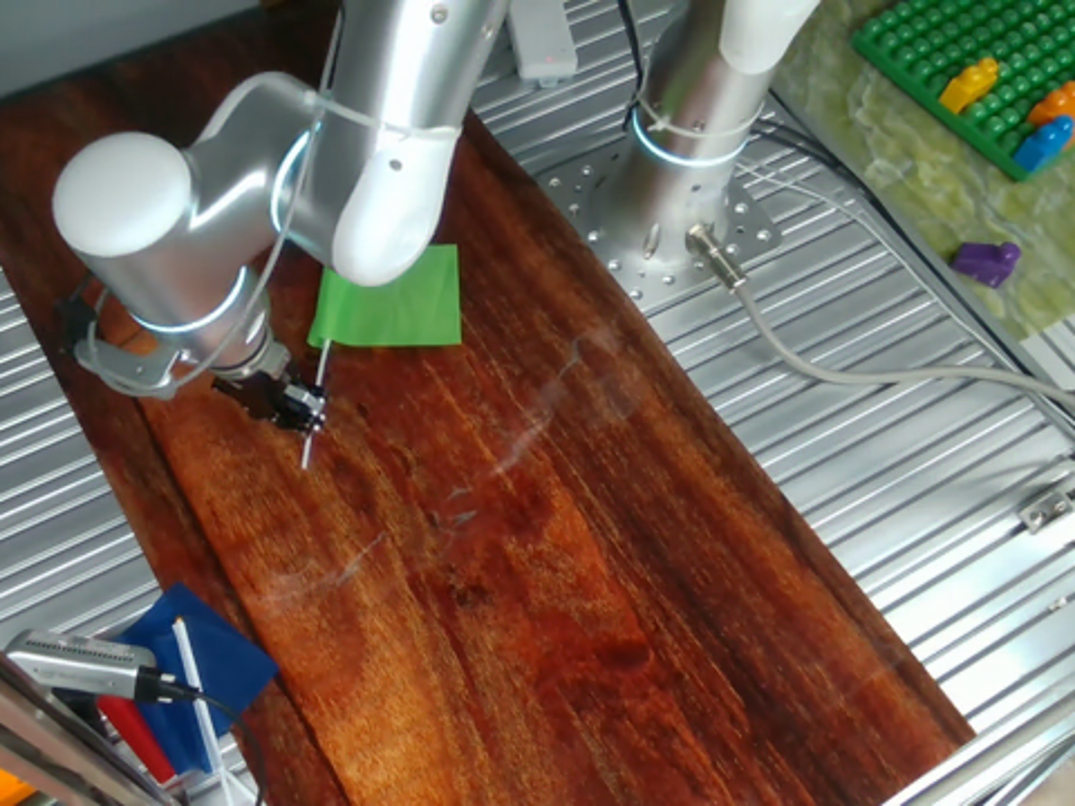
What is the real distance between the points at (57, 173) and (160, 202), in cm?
6.6
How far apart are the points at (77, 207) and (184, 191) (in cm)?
7.0
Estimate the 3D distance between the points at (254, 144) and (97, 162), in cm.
10.5
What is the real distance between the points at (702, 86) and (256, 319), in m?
0.490
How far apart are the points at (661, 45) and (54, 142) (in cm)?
61.4
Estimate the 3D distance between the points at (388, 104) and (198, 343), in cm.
25.8
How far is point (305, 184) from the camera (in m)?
0.693
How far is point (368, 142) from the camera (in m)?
0.666
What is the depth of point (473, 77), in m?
0.668
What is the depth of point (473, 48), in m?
0.648
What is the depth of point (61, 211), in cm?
65.0
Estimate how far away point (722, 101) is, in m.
0.997
